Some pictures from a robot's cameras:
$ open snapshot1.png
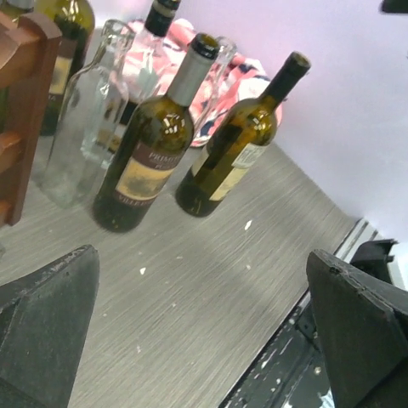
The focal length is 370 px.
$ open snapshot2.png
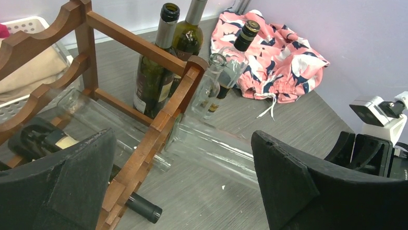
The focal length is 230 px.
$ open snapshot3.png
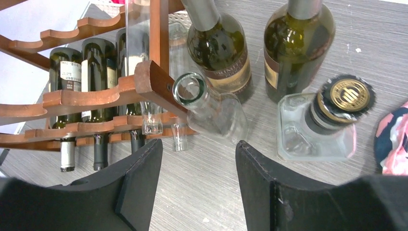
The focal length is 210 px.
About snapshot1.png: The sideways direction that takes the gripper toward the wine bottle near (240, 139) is right.
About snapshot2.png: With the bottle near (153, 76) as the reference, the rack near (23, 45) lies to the left in the picture.
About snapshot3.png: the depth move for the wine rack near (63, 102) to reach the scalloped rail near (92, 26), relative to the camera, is farther
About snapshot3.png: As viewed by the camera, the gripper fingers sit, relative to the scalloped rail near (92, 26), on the right.
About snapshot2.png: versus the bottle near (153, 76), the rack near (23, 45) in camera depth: closer
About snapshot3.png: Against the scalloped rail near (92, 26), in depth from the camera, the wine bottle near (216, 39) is closer.
